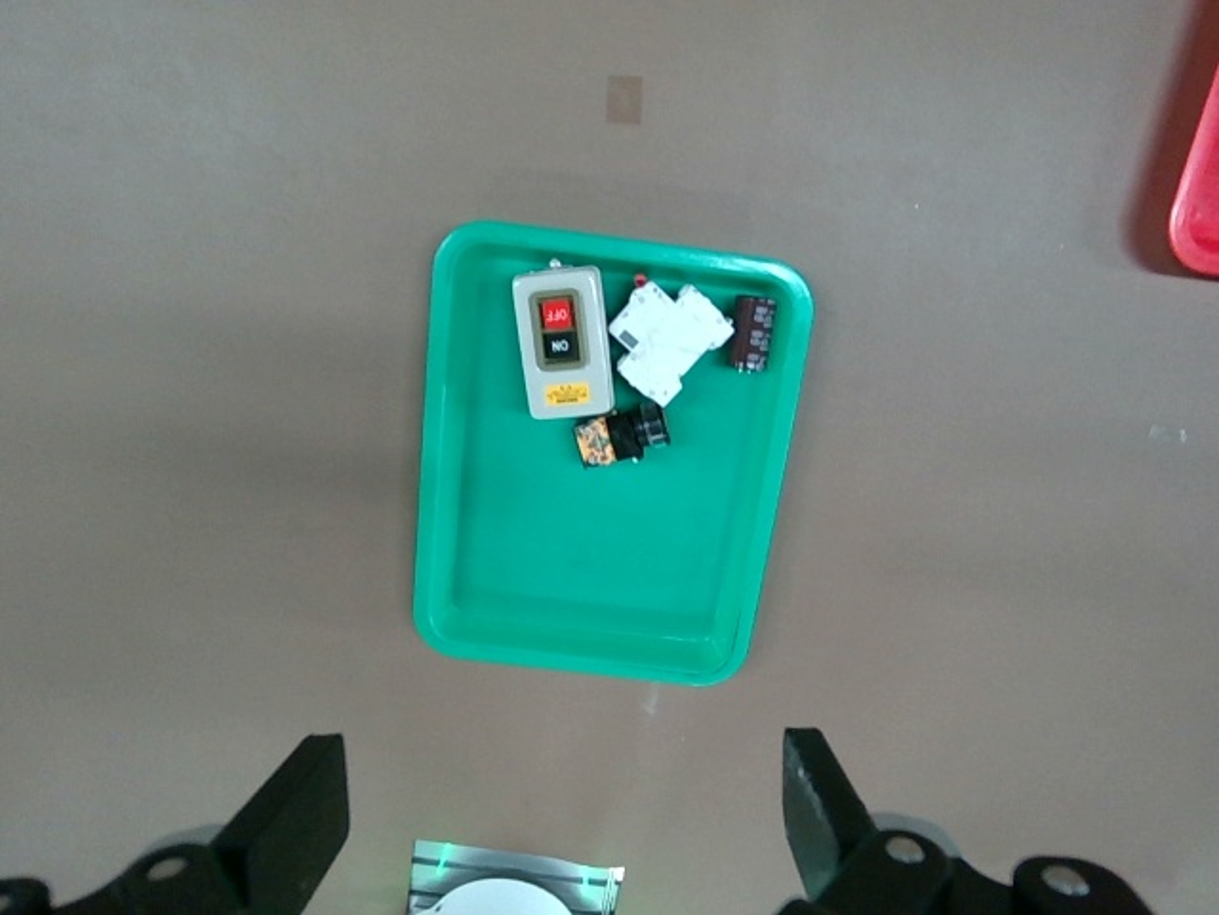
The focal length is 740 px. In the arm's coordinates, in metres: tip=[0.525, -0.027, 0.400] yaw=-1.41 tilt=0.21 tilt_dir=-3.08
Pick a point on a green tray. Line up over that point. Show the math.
Green tray: at (593, 553)
Where the gripper would land: (610, 401)
Error right in the picture ≈ -0.017 m
Error up in the picture ≈ -0.132 m
Picture right, in the arm's axes = (cos(yaw), sin(yaw)) = (cos(-1.41), sin(-1.41)) = (0.160, -0.987)
Picture up, in the arm's axes = (-sin(yaw), cos(yaw)) = (0.987, 0.160)
Move = error right × picture right + error up × picture up = -0.017 × (0.160, -0.987) + (-0.132) × (0.987, 0.160) = (-0.133, -0.004) m
New position = tip + move = (0.525, -0.027) + (-0.133, -0.004) = (0.392, -0.031) m
Distance to move = √((-0.133)² + (-0.004)²) = 0.133 m
Lined up to begin with (within 0.02 m)? 0.133 ≥ 0.02, so no
